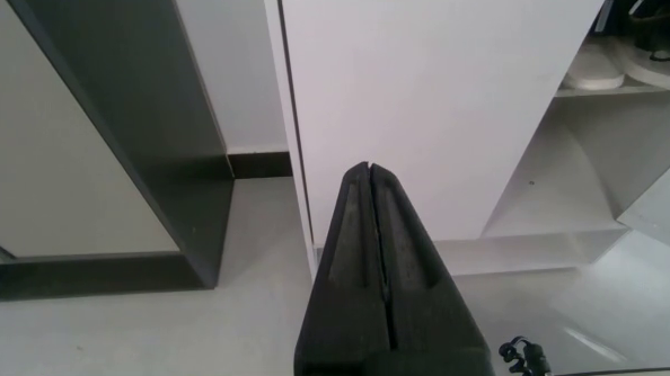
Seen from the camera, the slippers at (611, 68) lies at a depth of 48 centimetres.
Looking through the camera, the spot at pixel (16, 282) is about 73 centimetres away.
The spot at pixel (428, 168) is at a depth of 49 centimetres.
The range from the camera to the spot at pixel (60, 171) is 47 centimetres.
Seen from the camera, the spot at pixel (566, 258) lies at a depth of 72 centimetres.
